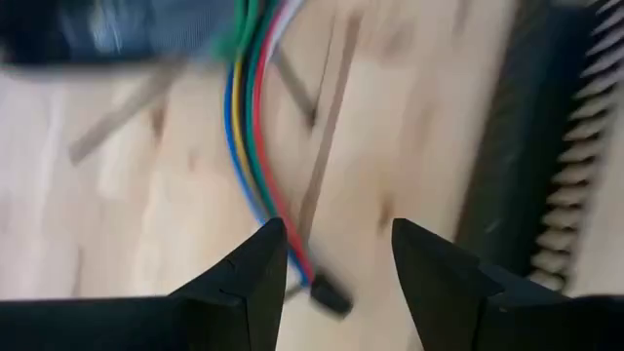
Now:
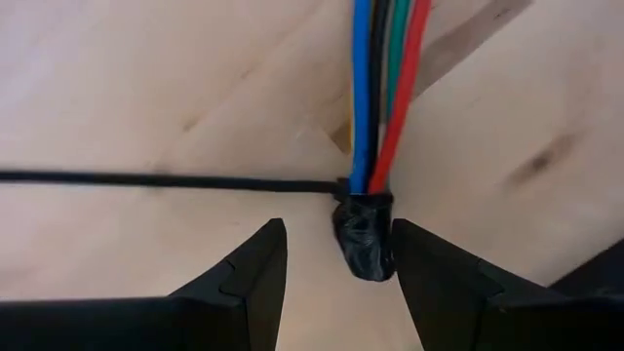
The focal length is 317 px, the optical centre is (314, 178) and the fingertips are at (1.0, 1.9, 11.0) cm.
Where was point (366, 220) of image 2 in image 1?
[322, 287]
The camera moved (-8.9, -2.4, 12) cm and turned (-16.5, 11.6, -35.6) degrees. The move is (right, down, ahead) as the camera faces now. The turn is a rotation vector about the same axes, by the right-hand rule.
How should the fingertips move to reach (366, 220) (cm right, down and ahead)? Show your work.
In image 1: (322, 287)
Lens distortion: small
With the camera's turn undone = (322, 287) rotated by (16.5, -11.6, 35.6) degrees = (225, 164)
Disparity in x = 225 - 366 = -141 px
Pixels from centre = 225 - 314 = -89 px
Depth = (focal length * move right - pixels from centre * move ahead) / disparity = (317 * (-8.9) - (-89) * 12) / (-141) = (-2821.3 - (-1068)) / (-141) = -1753.3 / (-141) = 12.4 cm
Right of the camera = (x - centre x) * depth / focal length = (366 - 314) * 12.4 / 317 = 2.0 cm
Down from the camera = (y - centre y) * depth / focal length = (220 - 178) * 12.4 / 317 = 1.6 cm
Offset = (right, down, depth) - fingertips = (2.0, 1.6, 12.4) - (1.0, 1.9, 11.0) = (1.0, -0.3, 1.4) cm
Between the fingers? maybe
